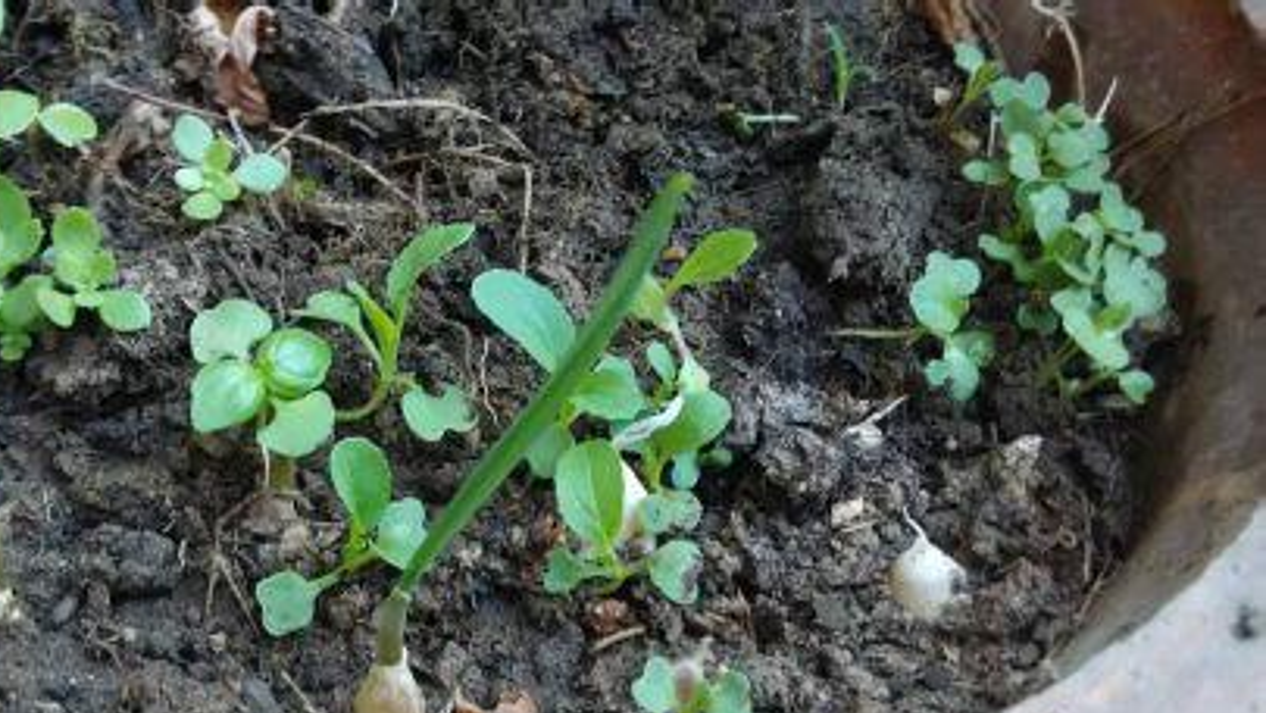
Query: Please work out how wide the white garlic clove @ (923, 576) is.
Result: 1.5 cm
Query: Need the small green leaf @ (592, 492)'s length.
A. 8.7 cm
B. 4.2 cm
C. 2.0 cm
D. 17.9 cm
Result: C.
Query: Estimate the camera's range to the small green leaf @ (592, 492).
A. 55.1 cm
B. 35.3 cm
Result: A.
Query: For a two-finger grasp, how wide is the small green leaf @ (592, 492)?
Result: 1.3 cm
